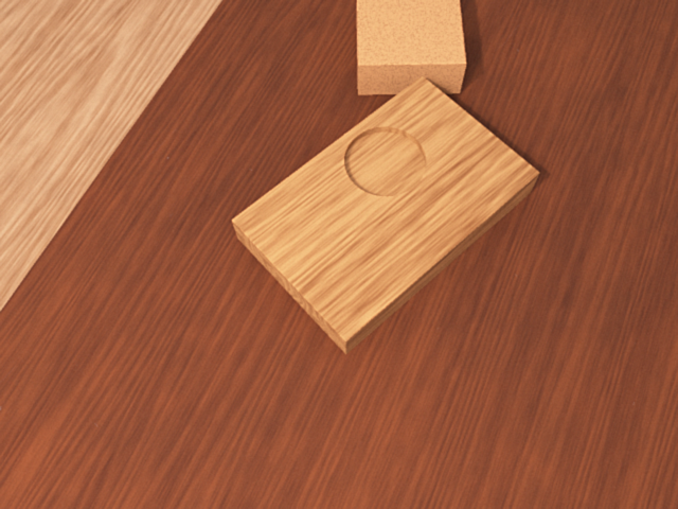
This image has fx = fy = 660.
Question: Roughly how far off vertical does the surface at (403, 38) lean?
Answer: 90 degrees

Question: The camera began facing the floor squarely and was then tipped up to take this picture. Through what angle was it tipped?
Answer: 25 degrees

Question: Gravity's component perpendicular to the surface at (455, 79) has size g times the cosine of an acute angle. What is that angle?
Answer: 90 degrees

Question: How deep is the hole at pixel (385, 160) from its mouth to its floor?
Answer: 0.6 centimeters

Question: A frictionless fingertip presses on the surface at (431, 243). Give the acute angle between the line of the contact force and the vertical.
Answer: 0 degrees

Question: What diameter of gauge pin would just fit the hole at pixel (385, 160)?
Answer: 5.4 centimeters

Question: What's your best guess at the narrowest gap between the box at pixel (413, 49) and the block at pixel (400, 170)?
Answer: 0.4 centimeters

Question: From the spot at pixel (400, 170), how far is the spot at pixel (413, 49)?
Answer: 9.3 centimeters

